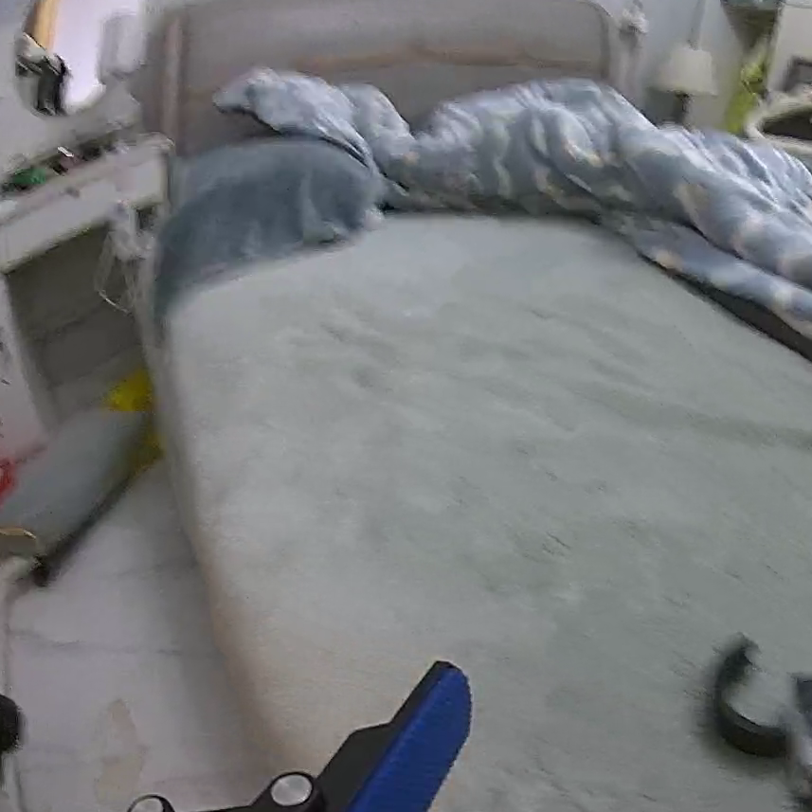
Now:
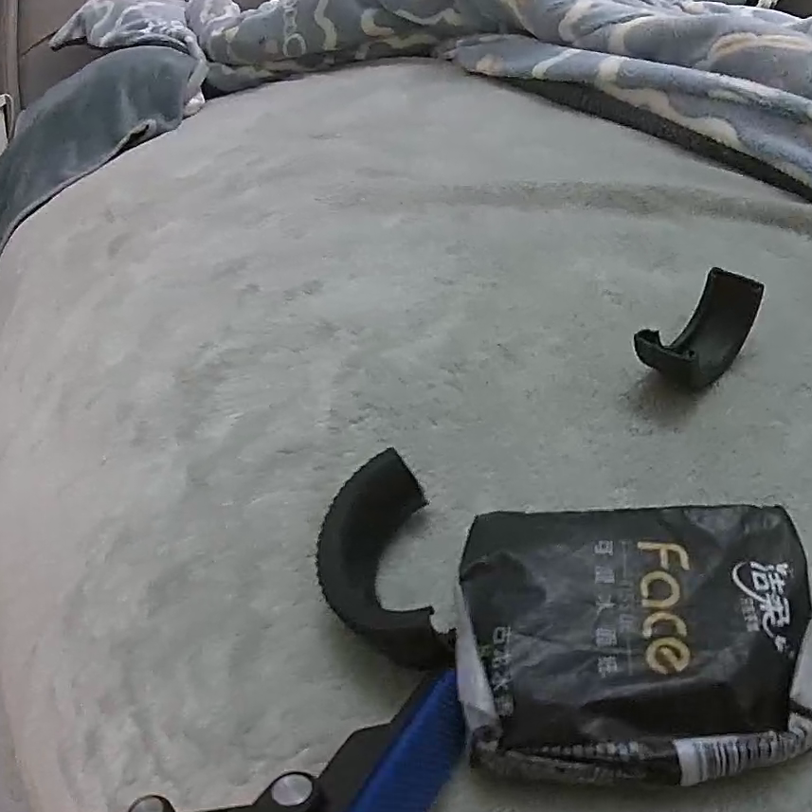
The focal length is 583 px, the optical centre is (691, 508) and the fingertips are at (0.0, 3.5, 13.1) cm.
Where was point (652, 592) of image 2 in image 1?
out of view
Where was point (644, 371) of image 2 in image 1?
out of view
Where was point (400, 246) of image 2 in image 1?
[665, 463]
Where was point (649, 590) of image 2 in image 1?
out of view
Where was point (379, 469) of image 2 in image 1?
[738, 647]
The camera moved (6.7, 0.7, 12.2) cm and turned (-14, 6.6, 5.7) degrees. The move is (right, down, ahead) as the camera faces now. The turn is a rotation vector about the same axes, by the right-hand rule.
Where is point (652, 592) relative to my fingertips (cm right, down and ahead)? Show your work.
Same point in image 1: out of view, so can't triangulate
Estimated depth ≈ 11.3 cm
Right of the camera = (x - centre x) × depth / focal length = (652 - 691) × 11.3 / 583 = -0.8 cm
Down from the camera = (y - centre y) × depth / focal length = (592 - 508) × 11.3 / 583 = 1.6 cm
Offset = (right, down, depth) - fingertips = (-0.8, 1.6, 11.3) - (0.0, 3.5, 13.1) = (-0.8, -1.9, -1.8) cm
Would closing now pinch that exact spot? no
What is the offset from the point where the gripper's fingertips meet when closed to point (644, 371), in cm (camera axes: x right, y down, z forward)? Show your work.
Same point in image 1: out of view, so can't triangulate
Estimated depth ≈ 18.3 cm
Right of the camera = (x - centre x) × depth / focal length = (644 - 691) × 18.3 / 583 = -1.5 cm
Down from the camera = (y - centre y) × depth / focal length = (371 - 508) × 18.3 / 583 = -4.3 cm
Offset = (right, down, depth) - fingertips = (-1.5, -4.3, 18.3) - (0.0, 3.5, 13.1) = (-1.5, -7.8, 5.2) cm
Would closing now pinch that exact spot? no
